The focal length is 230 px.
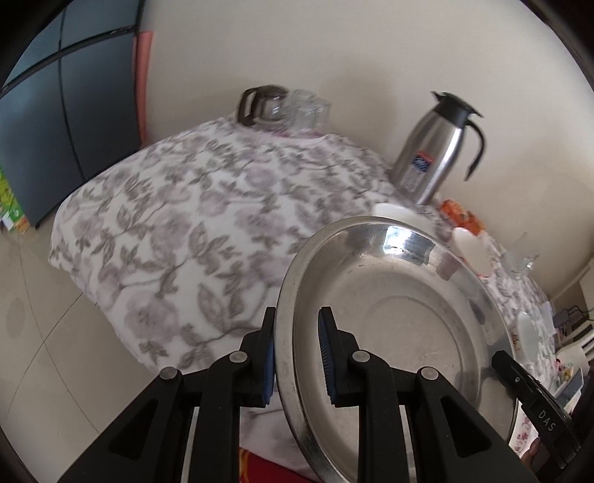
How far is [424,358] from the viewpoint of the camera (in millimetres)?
144

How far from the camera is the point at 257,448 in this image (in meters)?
0.156

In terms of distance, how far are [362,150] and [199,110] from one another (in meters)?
0.757

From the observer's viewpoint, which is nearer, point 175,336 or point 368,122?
point 175,336

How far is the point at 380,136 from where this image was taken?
1.877ft

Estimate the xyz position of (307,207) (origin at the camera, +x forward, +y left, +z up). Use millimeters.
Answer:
(365, -19, 78)

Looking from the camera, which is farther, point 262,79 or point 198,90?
point 198,90

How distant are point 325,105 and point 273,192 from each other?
34.3cm

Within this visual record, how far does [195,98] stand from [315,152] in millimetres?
730

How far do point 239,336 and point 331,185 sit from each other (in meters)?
0.323

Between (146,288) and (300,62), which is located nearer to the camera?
(146,288)

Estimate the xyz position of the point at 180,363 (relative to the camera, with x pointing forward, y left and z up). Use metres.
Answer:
(0.190, 0.116, -0.109)

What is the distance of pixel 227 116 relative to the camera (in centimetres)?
55.2

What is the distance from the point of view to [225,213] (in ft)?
1.050

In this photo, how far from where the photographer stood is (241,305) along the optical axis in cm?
24.5

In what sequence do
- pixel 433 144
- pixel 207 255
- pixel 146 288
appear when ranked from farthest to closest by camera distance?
pixel 433 144, pixel 207 255, pixel 146 288

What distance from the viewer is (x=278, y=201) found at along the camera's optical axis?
1.181ft

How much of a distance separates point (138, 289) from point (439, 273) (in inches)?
12.94

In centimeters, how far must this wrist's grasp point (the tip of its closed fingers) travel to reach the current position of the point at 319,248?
4.2

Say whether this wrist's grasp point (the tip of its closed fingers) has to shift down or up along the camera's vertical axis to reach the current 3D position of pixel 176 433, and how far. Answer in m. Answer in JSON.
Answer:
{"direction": "down", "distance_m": 0.019}

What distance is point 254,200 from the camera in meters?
0.349

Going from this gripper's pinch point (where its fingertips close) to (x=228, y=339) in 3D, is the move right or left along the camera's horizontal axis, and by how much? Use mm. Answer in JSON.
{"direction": "left", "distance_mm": 70}

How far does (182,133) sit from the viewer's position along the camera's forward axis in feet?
1.481

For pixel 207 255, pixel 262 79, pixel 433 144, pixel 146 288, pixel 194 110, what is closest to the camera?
pixel 146 288

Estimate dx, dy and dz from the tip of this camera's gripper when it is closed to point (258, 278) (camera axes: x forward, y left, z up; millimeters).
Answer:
(139, 44, 7)

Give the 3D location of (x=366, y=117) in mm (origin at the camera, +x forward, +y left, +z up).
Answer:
(557, -206, 403)

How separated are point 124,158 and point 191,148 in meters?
1.038
